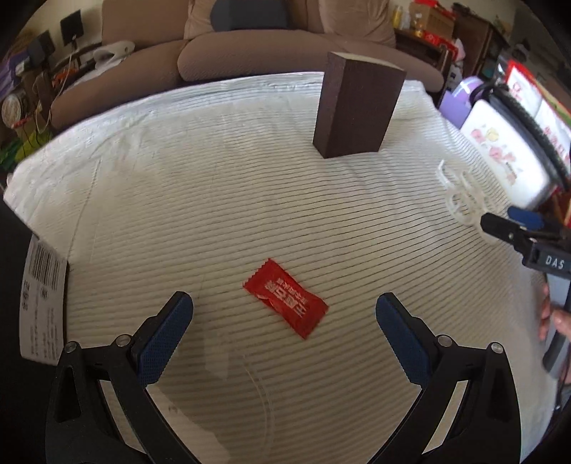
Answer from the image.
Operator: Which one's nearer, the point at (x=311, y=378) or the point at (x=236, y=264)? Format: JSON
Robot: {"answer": "point at (x=311, y=378)"}
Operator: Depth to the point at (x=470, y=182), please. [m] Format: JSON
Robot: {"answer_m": 0.192}
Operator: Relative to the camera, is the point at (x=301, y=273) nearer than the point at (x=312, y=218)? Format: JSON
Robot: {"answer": true}
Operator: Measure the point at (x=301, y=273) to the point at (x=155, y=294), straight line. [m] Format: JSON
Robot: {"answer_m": 0.089}
